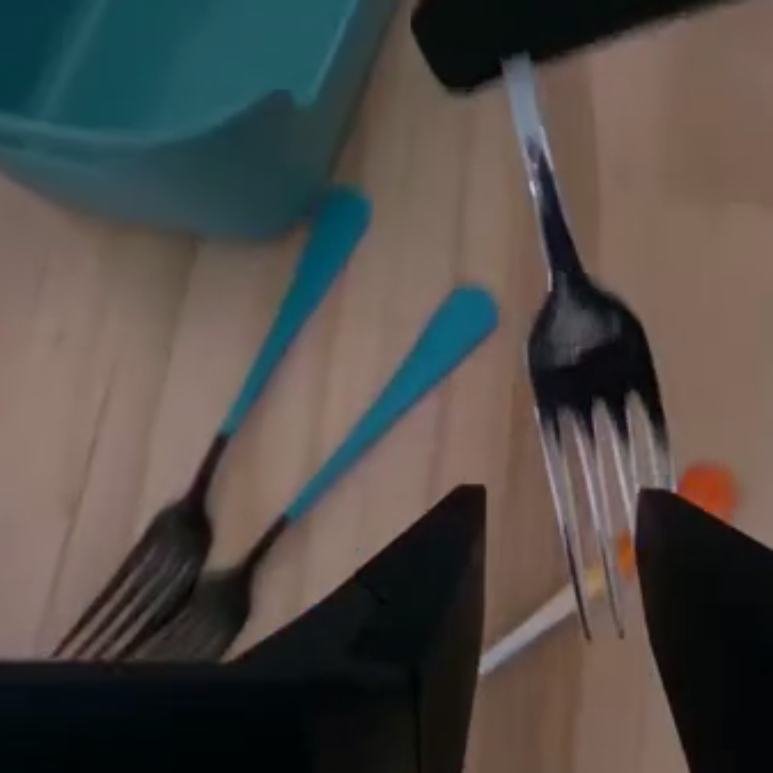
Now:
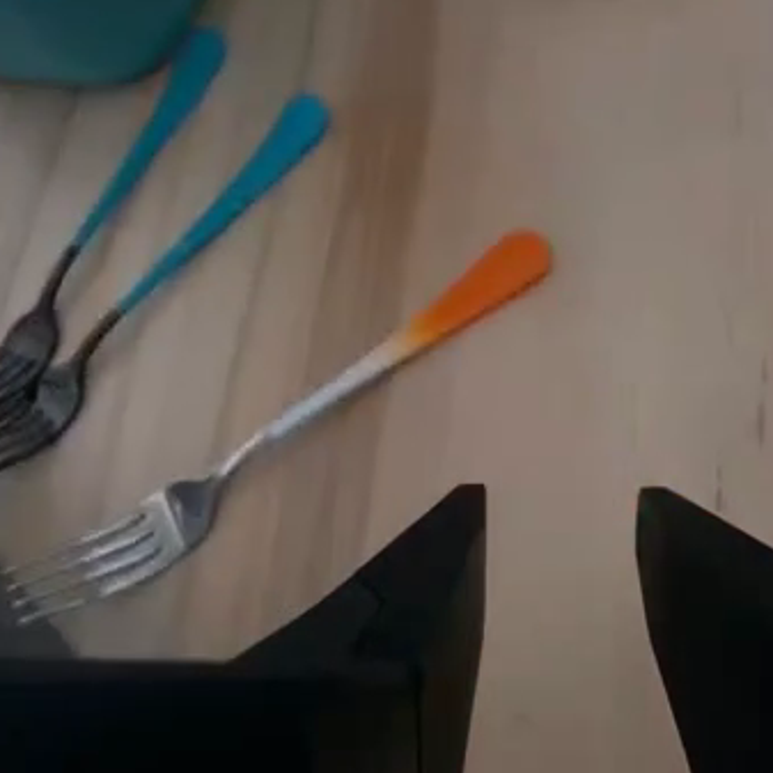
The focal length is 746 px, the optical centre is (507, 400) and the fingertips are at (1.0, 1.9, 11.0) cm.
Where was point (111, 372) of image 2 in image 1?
[278, 581]
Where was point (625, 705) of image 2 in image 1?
out of view
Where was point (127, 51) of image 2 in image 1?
[275, 218]
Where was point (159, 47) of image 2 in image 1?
[299, 209]
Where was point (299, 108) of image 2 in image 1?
[464, 298]
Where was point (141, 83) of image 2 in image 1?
[277, 243]
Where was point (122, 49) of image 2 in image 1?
[271, 215]
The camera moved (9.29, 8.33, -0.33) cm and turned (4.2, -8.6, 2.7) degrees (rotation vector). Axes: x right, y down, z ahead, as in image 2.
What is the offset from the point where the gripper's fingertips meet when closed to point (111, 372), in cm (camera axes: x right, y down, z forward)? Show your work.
Match in image 1: (278, 581)
Lens distortion: small
Without the rotation = (278, 581) rotated by (-4.2, 8.6, -2.7) degrees = (402, 641)
Shift in x = 402 − 111 = 291 px
Pixels from centre = 402 − 507 = -105 px
Depth = (focal length × move right − pixels from centre × move ahead) ÷ shift = (746 × 9.29 − (-105) × (-0.33)) ÷ 291 = (6930.34 − 34.65) ÷ 291 = 6895.69 ÷ 291 = 23.7 cm
Right of the camera = (x − centre x) × depth ÷ focal length = (111 − 507) × 23.7 ÷ 746 = -12.6 cm
Down from the camera = (y − centre y) × depth ÷ focal length = (372 − 400) × 23.7 ÷ 746 = -0.9 cm
From the fingertips = (right, down, depth) − fingertips = (-12.6, -0.9, 23.7) − (1.0, 1.9, 11.0) = (-13.6, -2.8, 12.7) cm
Is that point where the fingertips would close? no
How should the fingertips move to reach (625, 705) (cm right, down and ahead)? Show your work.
Match in image 1: out of view, so can't triangulate
Estimated depth ≈ 17.5 cm
Right of the camera = (x − centre x) × depth ÷ focal length = (625 − 507) × 17.5 ÷ 746 = 2.8 cm
Down from the camera = (y − centre y) × depth ÷ focal length = (705 − 400) × 17.5 ÷ 746 = 7.2 cm
From the fingertips = (right, down, depth) − fingertips = (2.8, 7.2, 17.5) − (1.0, 1.9, 11.0) = (1.8, 5.3, 6.5) cm
Is that point where the fingertips would close? no
